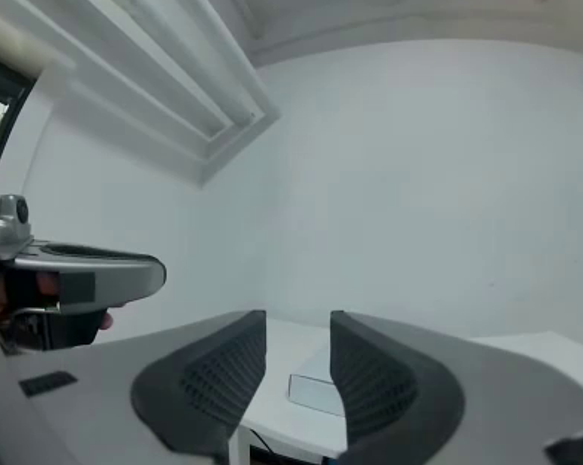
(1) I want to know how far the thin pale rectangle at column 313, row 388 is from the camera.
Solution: Its depth is about 36.4 centimeters.
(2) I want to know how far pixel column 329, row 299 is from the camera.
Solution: Its depth is about 96.4 centimeters.
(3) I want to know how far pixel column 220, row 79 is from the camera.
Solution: Its depth is about 95.5 centimeters.
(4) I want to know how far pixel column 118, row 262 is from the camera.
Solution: Its depth is about 12.4 centimeters.
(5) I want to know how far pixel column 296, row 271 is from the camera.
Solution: Its depth is about 103.4 centimeters.
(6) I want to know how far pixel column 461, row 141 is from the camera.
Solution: Its depth is about 82.2 centimeters.
